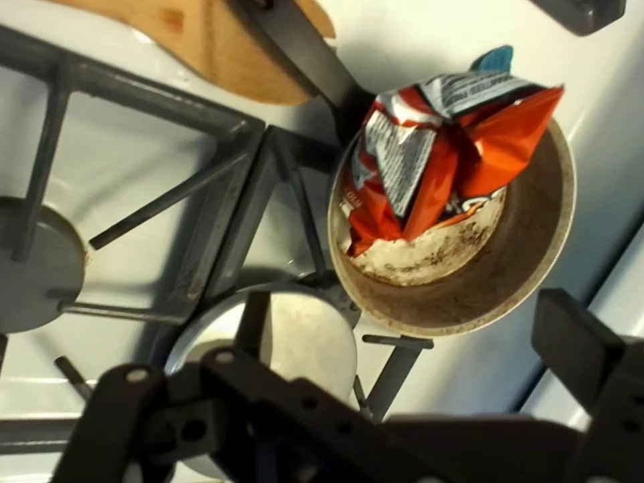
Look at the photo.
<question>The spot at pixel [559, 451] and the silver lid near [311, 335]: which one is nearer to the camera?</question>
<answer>In the comparison between the spot at pixel [559, 451] and the silver lid near [311, 335], the closer to the camera is the spot at pixel [559, 451].</answer>
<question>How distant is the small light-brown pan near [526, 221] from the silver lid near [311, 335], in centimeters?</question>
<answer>Measured point to point, the silver lid near [311, 335] and the small light-brown pan near [526, 221] are 17.7 cm apart.</answer>
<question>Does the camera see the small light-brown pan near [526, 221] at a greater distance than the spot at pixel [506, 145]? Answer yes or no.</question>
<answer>Yes.</answer>
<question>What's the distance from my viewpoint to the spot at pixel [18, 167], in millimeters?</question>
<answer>The depth of the spot at pixel [18, 167] is 276 mm.</answer>
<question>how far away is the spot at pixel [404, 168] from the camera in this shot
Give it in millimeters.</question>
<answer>The z-distance from the camera to the spot at pixel [404, 168] is 247 mm.</answer>
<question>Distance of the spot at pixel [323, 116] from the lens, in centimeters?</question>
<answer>From the viewpoint of this photo, the spot at pixel [323, 116] is 32.3 cm away.</answer>
